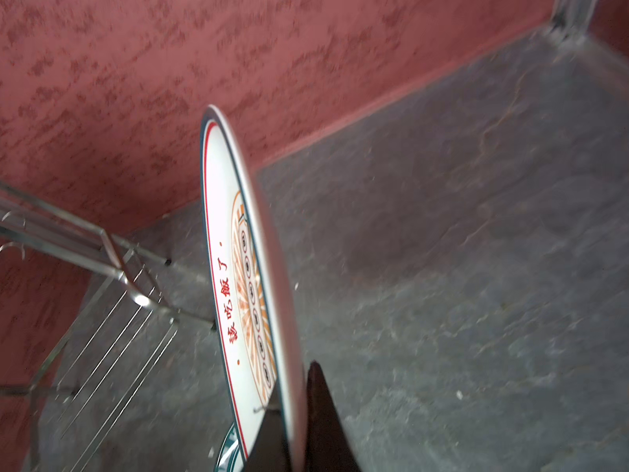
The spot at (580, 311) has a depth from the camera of 277 millimetres.
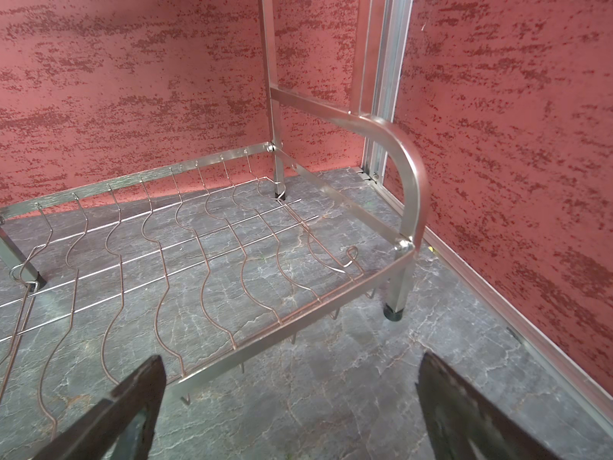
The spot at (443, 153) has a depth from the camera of 374 millimetres.
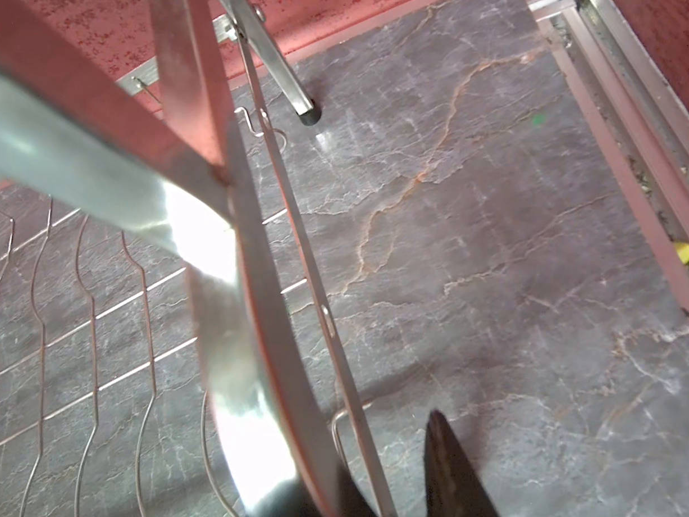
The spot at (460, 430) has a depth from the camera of 183 millimetres.
